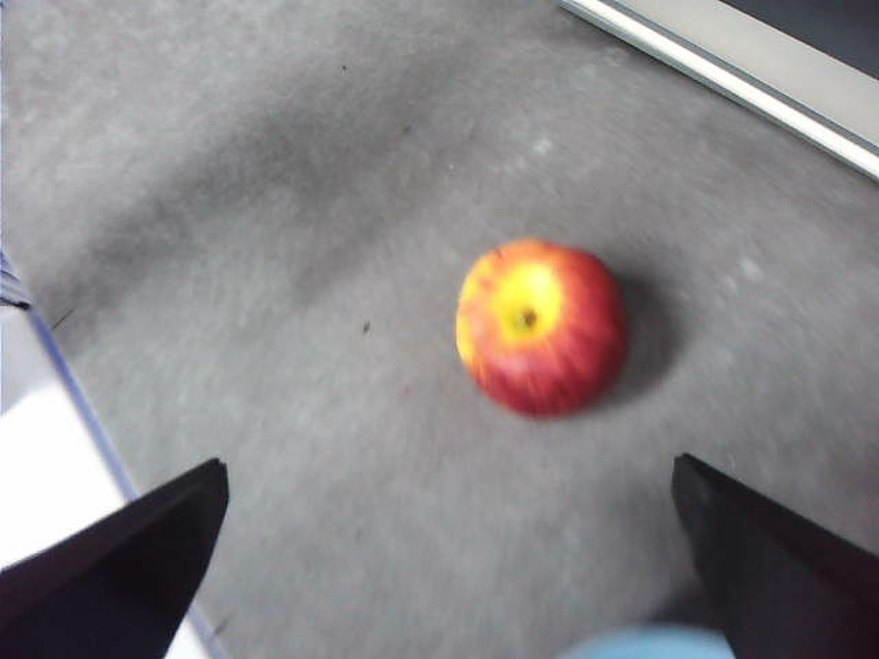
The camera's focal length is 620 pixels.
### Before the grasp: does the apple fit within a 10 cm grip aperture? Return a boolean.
True

